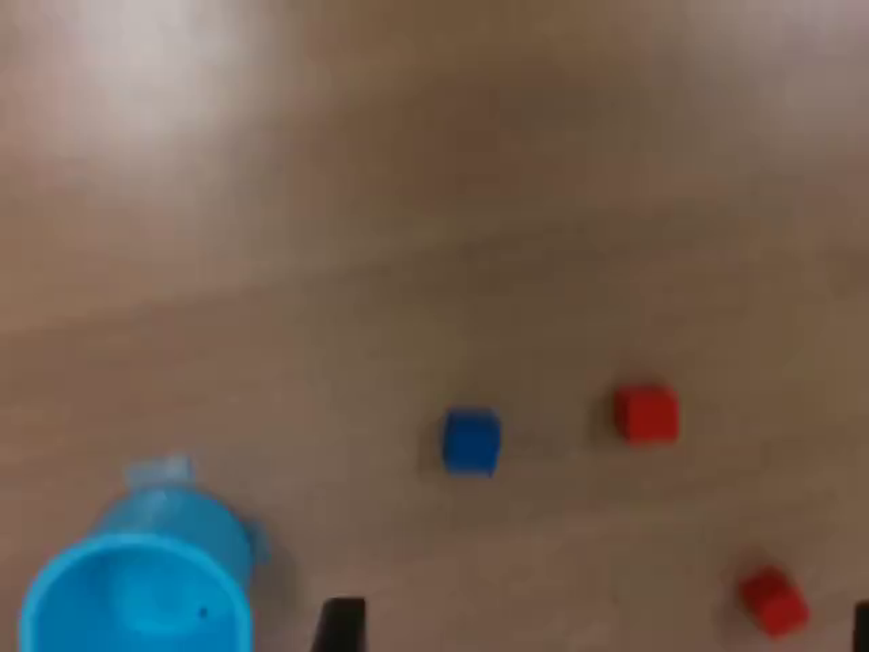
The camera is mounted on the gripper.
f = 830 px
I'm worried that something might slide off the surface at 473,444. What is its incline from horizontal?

17 degrees

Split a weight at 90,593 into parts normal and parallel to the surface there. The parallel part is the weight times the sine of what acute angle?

76 degrees

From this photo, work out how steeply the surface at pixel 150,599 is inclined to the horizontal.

5 degrees

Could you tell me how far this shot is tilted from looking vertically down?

13 degrees

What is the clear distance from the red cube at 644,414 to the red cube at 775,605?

10.8 centimeters

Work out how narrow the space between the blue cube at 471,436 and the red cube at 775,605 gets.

16.8 centimeters

